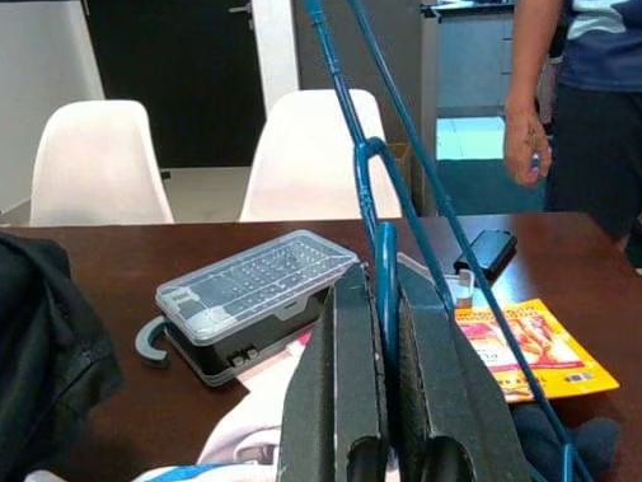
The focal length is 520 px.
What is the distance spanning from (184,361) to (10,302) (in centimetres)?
21.6

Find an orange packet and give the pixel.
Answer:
(532, 350)

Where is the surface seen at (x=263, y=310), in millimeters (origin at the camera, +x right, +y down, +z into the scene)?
(-47, 56, 427)

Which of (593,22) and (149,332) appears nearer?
(149,332)

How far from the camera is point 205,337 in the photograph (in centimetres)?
40.9

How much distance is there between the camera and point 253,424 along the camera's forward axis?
0.302m

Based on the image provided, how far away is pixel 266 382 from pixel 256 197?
832 mm

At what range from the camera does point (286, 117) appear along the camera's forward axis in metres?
1.223

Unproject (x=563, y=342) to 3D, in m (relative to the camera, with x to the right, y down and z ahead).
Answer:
(0.187, 0.078, 0.397)

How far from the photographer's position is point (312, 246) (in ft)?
1.716

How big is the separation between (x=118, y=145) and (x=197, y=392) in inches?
30.81

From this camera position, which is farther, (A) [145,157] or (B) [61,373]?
(A) [145,157]

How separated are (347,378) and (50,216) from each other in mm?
1191

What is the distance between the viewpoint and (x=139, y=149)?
1042 millimetres

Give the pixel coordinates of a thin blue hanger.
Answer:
(382, 247)

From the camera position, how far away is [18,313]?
0.263m

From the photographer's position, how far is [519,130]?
2.637 feet

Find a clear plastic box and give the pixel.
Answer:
(251,294)

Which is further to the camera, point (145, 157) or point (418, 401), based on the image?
point (145, 157)

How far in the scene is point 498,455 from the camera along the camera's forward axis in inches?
2.68
